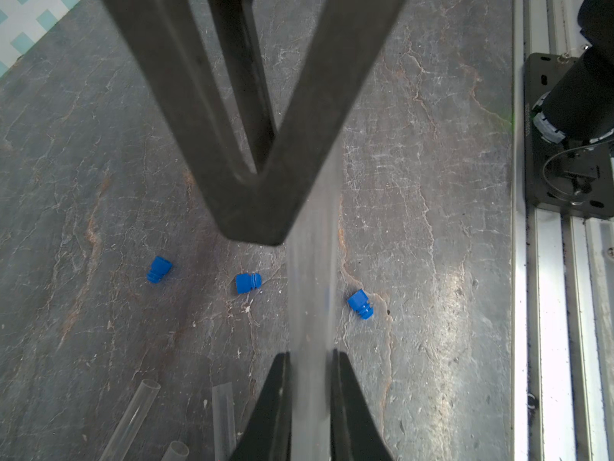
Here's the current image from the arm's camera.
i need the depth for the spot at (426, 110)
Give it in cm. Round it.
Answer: About 30 centimetres.
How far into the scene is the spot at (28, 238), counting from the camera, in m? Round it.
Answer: About 0.28 metres.
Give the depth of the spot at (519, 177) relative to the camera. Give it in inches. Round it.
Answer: About 10 inches.
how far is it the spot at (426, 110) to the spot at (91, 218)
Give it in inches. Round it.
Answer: About 15 inches.
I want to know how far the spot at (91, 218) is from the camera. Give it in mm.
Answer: About 279 millimetres.
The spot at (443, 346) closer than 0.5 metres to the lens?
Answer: Yes.
